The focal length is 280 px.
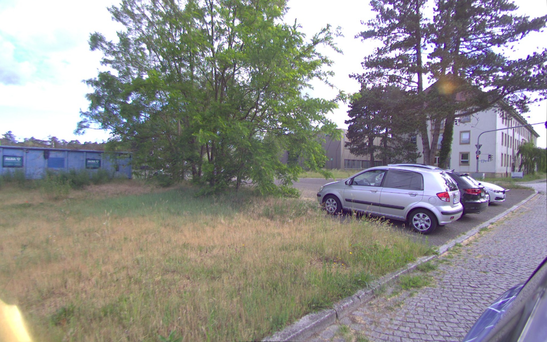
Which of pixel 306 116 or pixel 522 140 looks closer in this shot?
pixel 306 116

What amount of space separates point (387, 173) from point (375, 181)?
175 cm

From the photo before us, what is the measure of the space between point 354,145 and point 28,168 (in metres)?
52.0

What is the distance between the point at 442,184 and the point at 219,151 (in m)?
6.76

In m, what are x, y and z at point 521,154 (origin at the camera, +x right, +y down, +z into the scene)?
(53.77, -2.63, 60.35)

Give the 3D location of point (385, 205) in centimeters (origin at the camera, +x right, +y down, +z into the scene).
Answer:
(291, 91, 710)

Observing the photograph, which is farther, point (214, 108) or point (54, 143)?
point (54, 143)

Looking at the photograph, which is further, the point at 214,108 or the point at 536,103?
the point at 536,103

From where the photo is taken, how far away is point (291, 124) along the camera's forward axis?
9.12 m

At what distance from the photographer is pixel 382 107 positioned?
1144 inches

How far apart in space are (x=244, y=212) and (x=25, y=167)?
1116 cm

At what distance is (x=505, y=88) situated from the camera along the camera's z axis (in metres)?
19.8

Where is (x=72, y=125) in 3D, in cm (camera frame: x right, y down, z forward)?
(-725, -151, 1041)

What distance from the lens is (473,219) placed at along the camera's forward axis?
8444mm

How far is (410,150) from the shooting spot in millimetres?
49862

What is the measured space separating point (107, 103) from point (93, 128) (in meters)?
1.64

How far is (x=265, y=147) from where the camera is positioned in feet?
28.6

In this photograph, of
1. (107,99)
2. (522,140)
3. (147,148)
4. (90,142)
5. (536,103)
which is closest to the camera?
(107,99)

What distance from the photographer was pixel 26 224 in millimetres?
6118

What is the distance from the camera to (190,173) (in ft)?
36.7

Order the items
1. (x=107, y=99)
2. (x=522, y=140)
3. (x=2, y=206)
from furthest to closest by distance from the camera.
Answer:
1. (x=522, y=140)
2. (x=107, y=99)
3. (x=2, y=206)

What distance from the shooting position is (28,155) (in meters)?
12.6

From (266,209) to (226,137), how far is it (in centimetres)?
216
